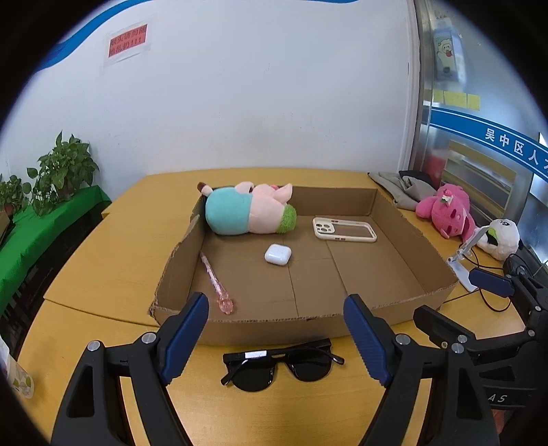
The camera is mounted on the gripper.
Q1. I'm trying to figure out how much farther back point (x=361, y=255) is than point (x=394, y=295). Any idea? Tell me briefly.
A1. Depth difference is 9.1 cm.

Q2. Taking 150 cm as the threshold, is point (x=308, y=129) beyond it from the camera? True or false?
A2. false

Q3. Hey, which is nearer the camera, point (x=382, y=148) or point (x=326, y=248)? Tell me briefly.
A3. Should be point (x=326, y=248).

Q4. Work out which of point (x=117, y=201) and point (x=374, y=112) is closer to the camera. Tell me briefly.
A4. Point (x=117, y=201).

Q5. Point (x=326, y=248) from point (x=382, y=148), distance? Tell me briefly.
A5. Best guess: 74.1 cm.

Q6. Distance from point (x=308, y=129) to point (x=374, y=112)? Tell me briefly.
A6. That's roughly 32.7 cm.

